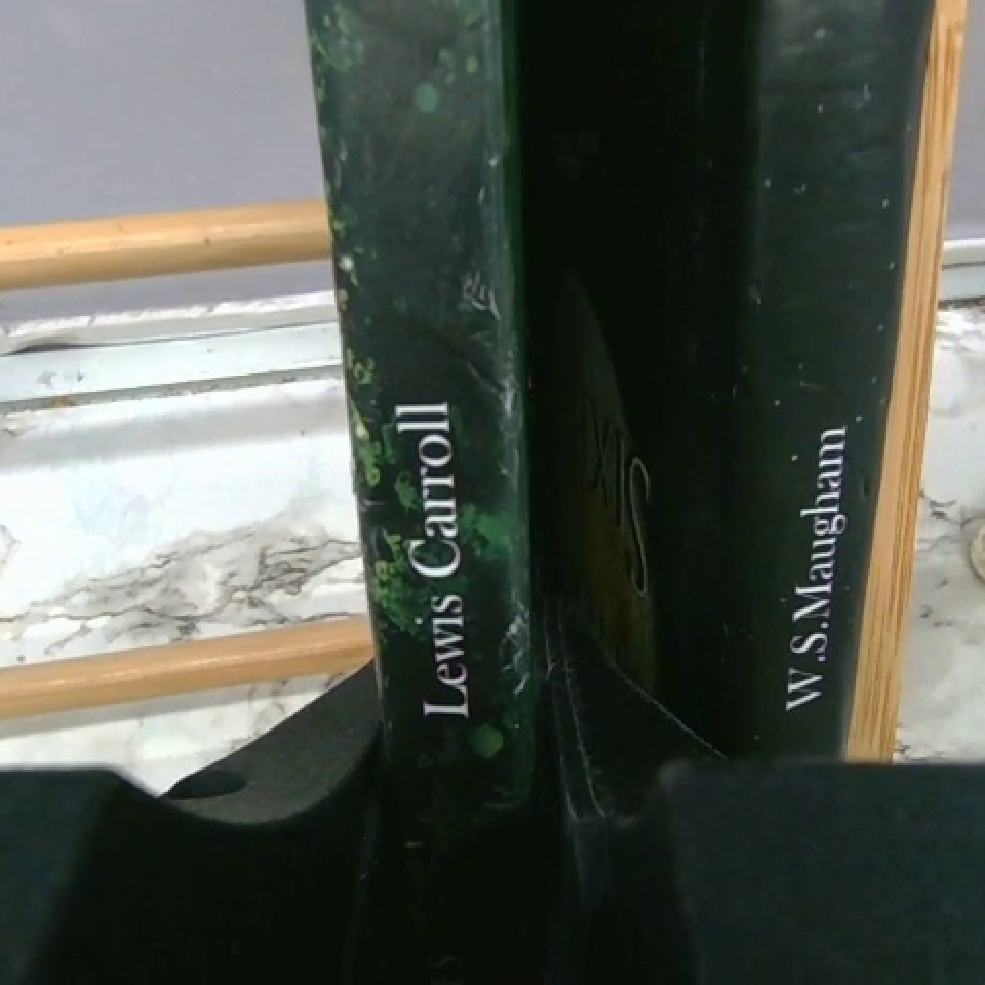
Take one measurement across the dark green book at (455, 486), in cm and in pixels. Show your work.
True size ≈ 1.5 cm
Edge pixels: (358, 494), (525, 481)
Apparent size = sqrt((525 - 358)^2 + (494 - 481)^2) = 168 px
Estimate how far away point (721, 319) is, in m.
0.092
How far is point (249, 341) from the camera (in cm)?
35.0
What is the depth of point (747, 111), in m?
0.081
